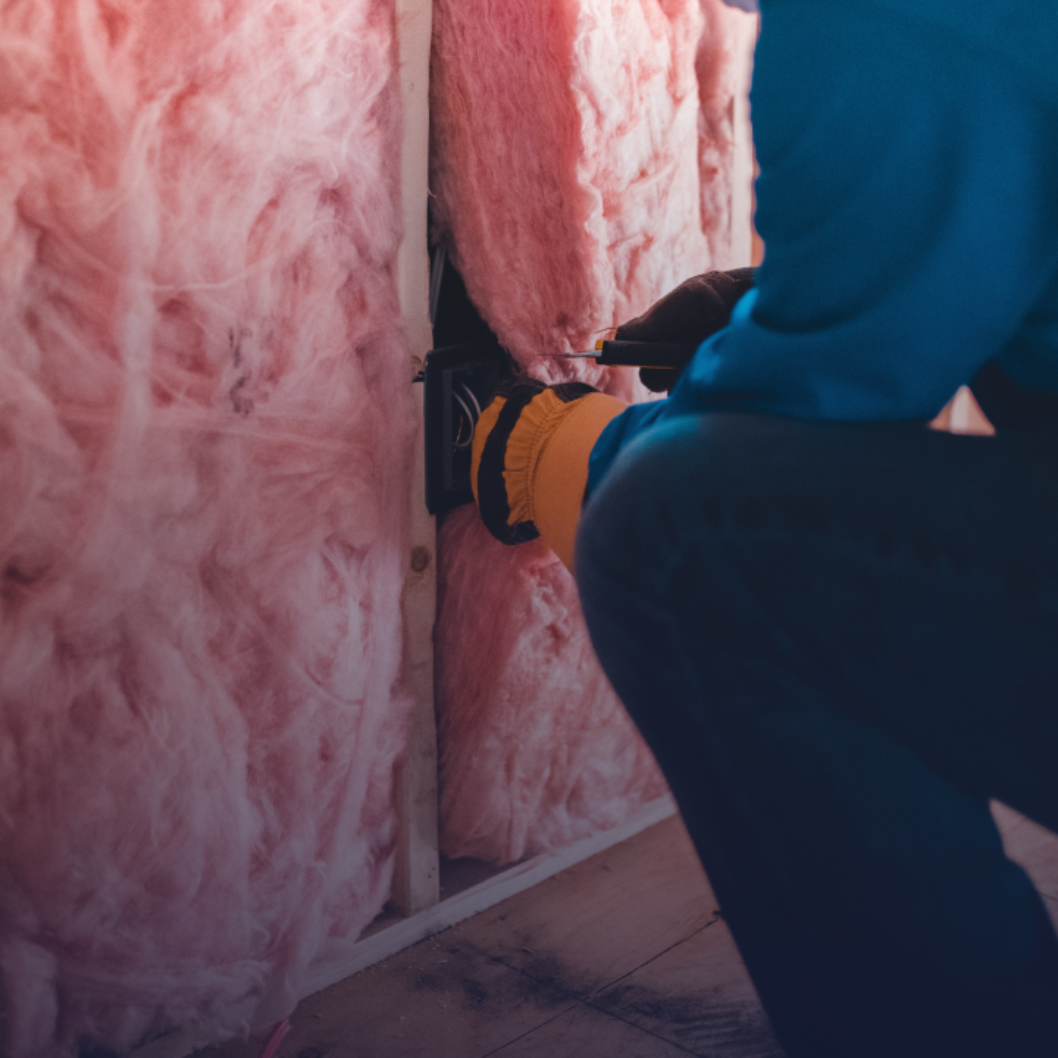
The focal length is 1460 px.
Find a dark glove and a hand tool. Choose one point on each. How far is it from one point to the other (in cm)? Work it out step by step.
Dark glove: at (686, 318), depth ≈ 109.9 cm
Hand tool: at (635, 354), depth ≈ 111.7 cm
Offset in the image plane ≈ 4.5 cm
Depth offset = 111.7 - 109.9 = 1.8 cm
Distance = sqrt(offset in the image plane^2 + depth offset^2) = sqrt(4.5^2 + 1.8^2) = 4.8 cm
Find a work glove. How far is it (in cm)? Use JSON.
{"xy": [537, 460], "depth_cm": 114.6}
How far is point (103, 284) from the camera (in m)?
0.975
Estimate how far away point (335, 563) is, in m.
1.123
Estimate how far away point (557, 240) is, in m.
1.226
